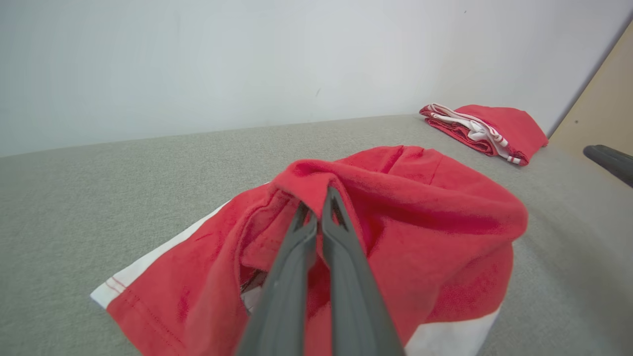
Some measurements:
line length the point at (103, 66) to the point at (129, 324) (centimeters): 41.2
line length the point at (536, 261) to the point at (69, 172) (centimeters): 51.2
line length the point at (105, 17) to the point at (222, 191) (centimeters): 34.2
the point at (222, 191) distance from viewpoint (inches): 9.9
